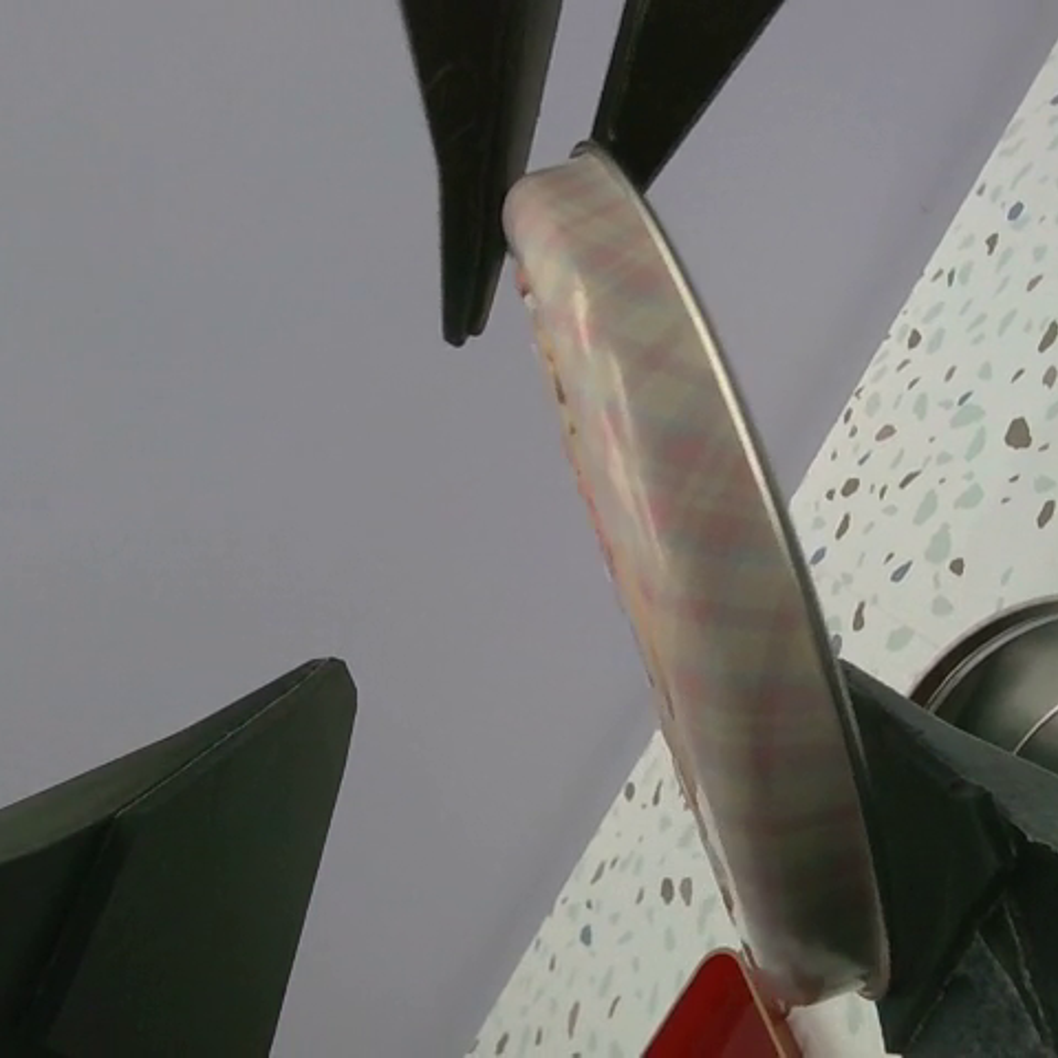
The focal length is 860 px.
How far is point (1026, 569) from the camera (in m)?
0.378
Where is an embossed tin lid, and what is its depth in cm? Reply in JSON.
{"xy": [708, 571], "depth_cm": 8.4}
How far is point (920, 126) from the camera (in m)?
0.613
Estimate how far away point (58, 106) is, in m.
0.502
